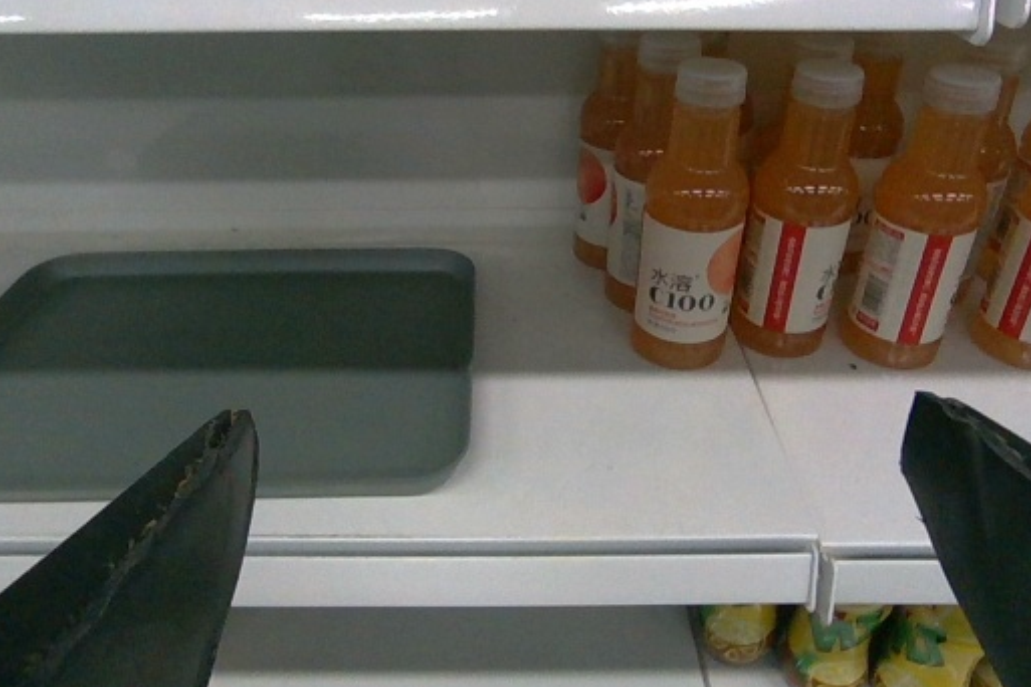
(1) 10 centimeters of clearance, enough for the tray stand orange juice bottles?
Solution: Yep
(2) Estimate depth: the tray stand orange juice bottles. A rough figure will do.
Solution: 49 centimeters, roughly.
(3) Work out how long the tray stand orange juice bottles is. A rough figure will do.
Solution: around 20 centimeters
